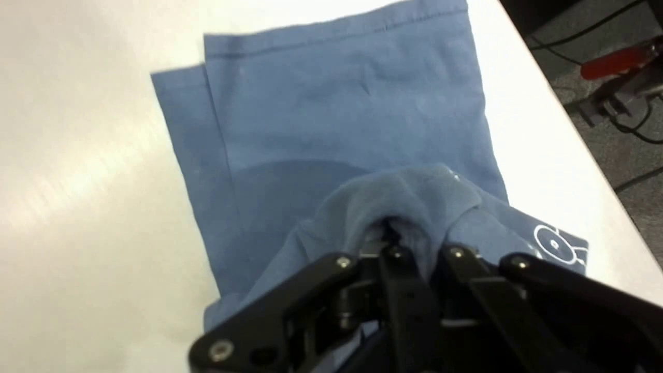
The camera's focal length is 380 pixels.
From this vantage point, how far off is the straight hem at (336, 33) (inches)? 11.5 inches
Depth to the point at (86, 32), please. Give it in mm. 293 millimetres
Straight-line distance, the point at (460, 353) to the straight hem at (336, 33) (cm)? 26.0 centimetres
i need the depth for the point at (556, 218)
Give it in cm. 30.3 centimetres
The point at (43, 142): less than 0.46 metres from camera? Yes
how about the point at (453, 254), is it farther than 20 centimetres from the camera No
